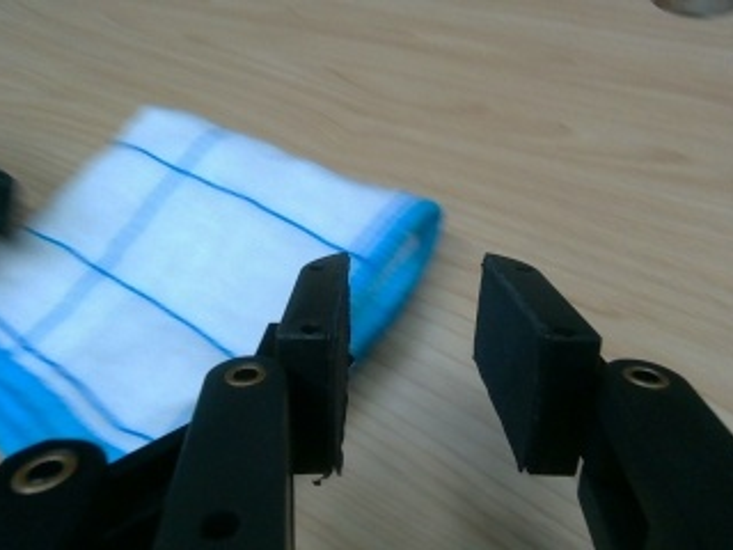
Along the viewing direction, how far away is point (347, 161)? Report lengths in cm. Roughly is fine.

23 cm.

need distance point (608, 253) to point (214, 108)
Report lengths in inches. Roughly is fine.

8 in.

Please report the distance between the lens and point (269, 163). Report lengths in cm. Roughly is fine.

18 cm.

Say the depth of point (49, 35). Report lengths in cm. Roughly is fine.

36 cm.

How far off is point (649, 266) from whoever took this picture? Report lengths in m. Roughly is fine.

0.17 m.

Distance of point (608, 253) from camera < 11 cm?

No.

